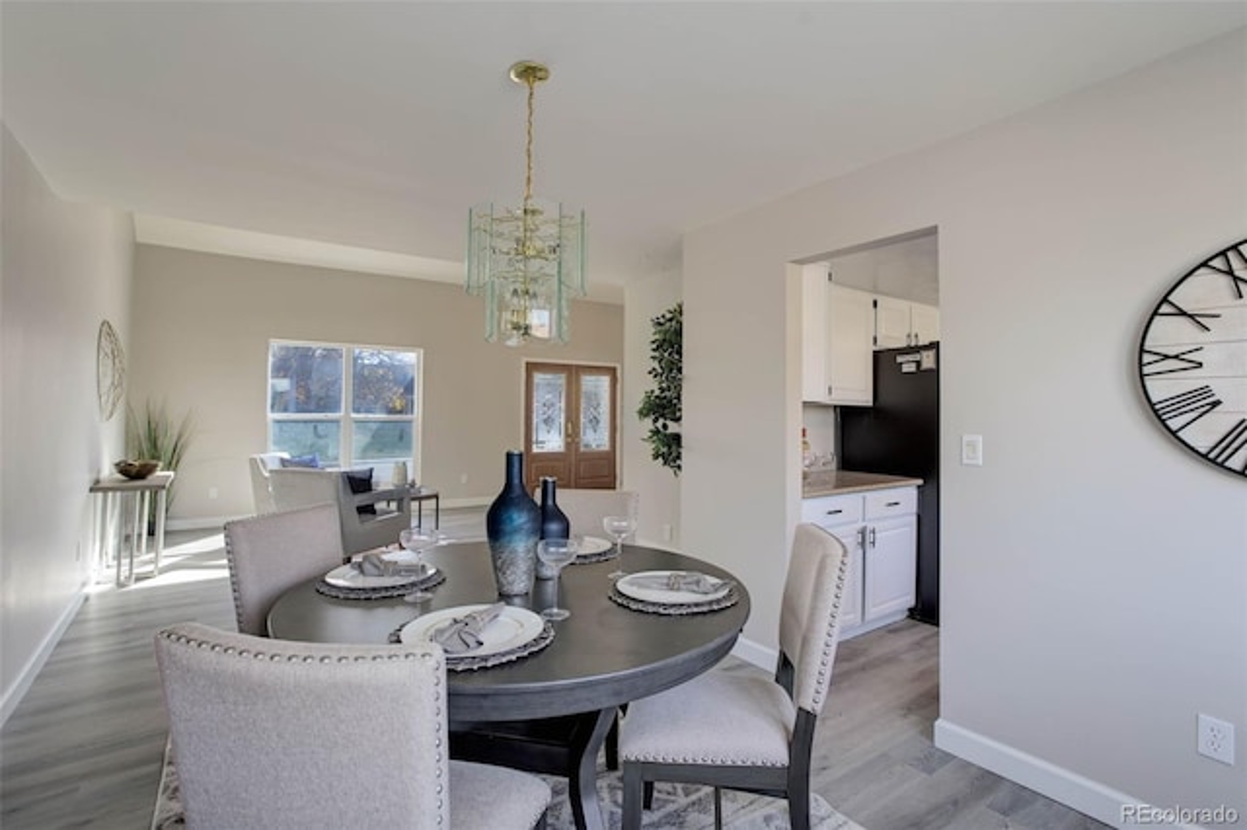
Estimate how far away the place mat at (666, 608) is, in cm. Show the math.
Edge pixels: (611, 601), (738, 602)
True size ≈ 33.0 cm
Apparent size = √((738 - 611)² + (602 - 601)²) = 127 px
Focal length ≈ 620 px
Distance from the camera = focal length · true size / apparent size = 620 · 33.0 / 127 = 161.1 cm
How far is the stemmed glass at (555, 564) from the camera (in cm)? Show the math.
Edge pixels: (557, 539), (557, 621)
True size ≈ 22.0 cm
Apparent size = 621 - 539 = 82 px
Distance from the camera = focal length · true size / apparent size = 620 · 22.0 / 82 = 166.3 cm
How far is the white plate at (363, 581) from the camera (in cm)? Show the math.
Edge pixels: (326, 574), (425, 578)
True size ≈ 28.4 cm
Apparent size = √((425 - 326)² + (578 - 574)²) = 99 px
Distance from the camera = focal length · true size / apparent size = 620 · 28.4 / 99 = 177.9 cm
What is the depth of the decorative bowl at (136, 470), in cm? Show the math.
Edge pixels: (113, 465), (160, 465)
True size ≈ 33.6 cm
Apparent size = 160 - 113 = 47 px
Distance from the camera = focal length · true size / apparent size = 620 · 33.6 / 47 = 443.2 cm
